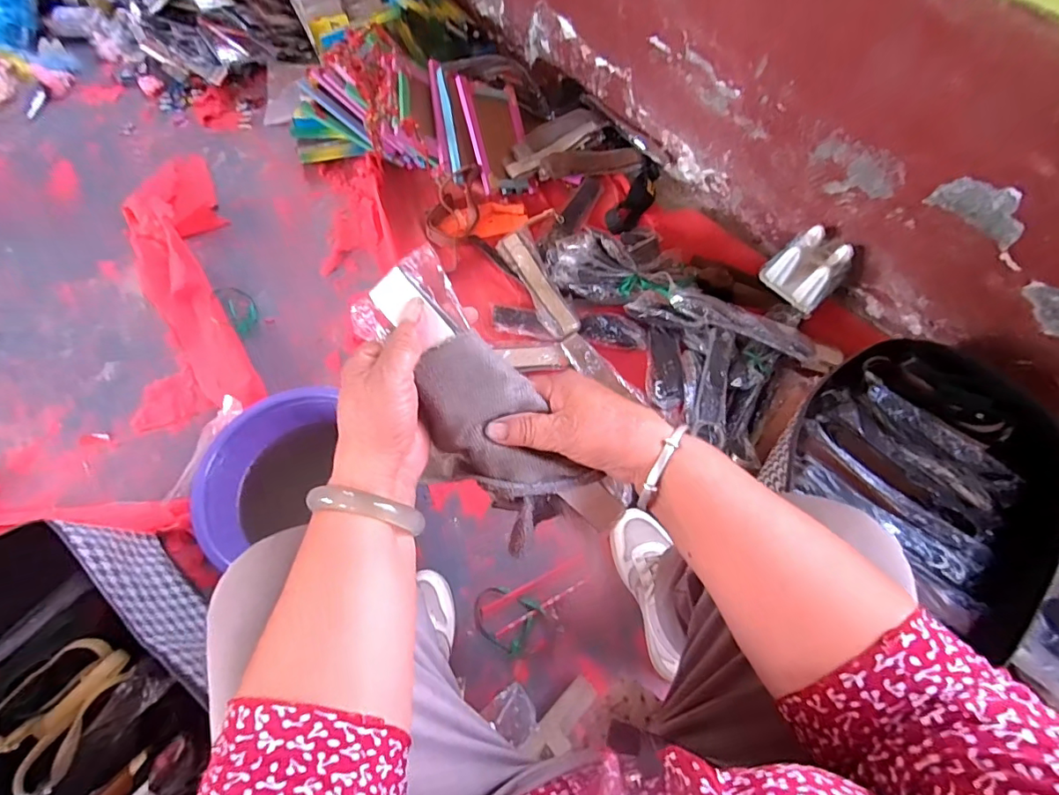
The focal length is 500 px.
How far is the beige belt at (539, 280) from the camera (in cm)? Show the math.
Endpoints: (507, 235), (569, 336)
Physical size: about 23.0 cm
Size in pixels = sqrt((569 - 507)^2 + (336 - 235)^2) = 119 px
Distance = focal length * physical size / size in pixels = 500 * 23.0 / 119 = 96.6 cm
